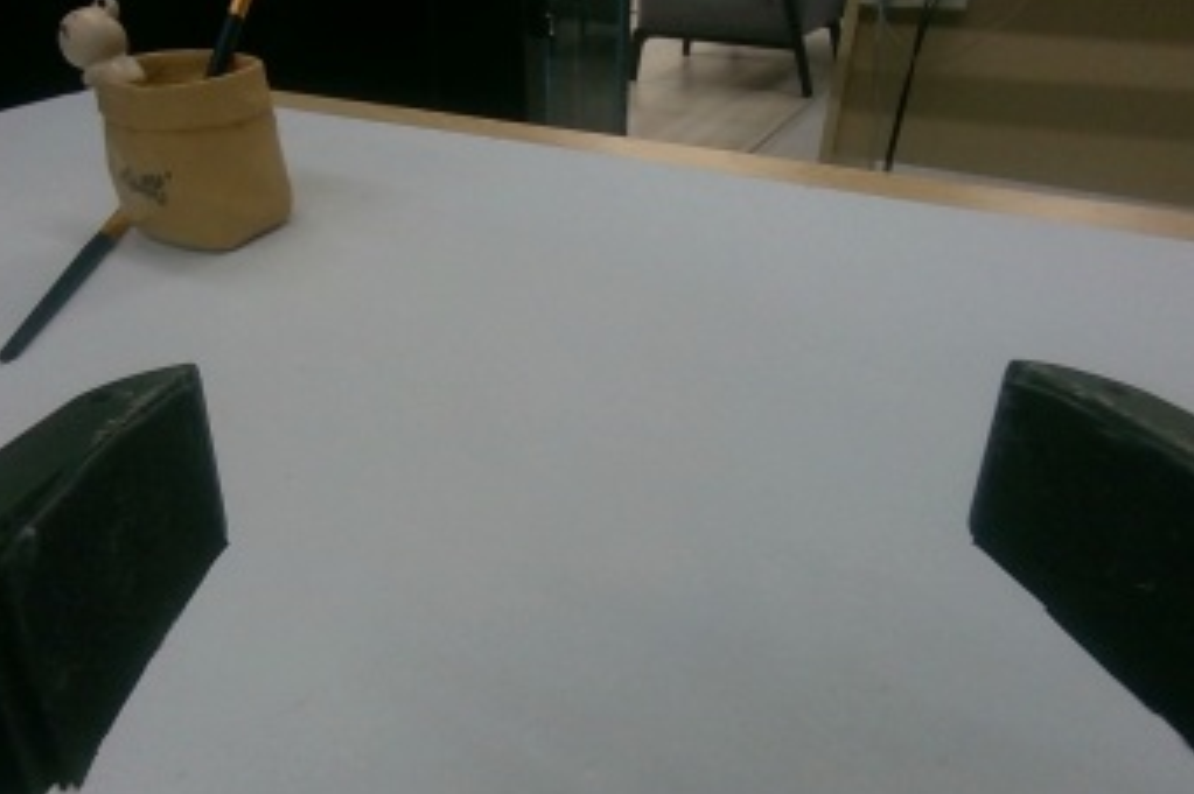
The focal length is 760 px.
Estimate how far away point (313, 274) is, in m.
0.345
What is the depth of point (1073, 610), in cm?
7.7
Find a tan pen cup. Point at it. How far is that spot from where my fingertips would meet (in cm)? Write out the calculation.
Where the fingertips would meet: at (602, 453), depth ~ 11.2 cm
Tan pen cup: at (194, 155), depth ~ 33.8 cm
Forward = object depth - fingertip depth = 33.8 - 11.2 = 22.6 cm
Right of the fingertips ~ -16.4 cm
Down from the fingertips ~ -12.0 cm
Straight-line distance = sqrt(forward**2 + right**2 + down**2) = sqrt(22.6**2 + (-16.4)**2 + (-12.0)**2) = 30.4 cm
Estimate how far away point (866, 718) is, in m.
0.159
